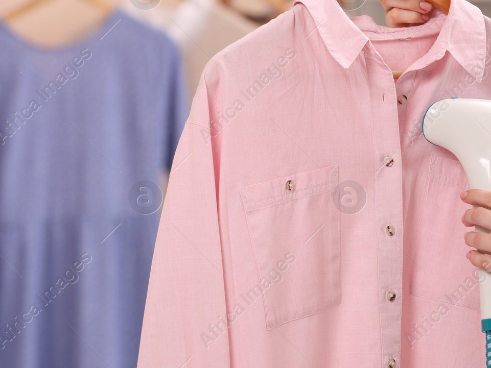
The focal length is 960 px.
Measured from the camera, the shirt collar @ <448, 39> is 123 centimeters away.
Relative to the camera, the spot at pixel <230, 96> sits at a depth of 122 centimeters.
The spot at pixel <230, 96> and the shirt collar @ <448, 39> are 29 centimeters apart.
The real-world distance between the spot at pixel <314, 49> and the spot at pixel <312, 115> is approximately 9 centimeters.
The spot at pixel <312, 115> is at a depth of 125 centimeters.
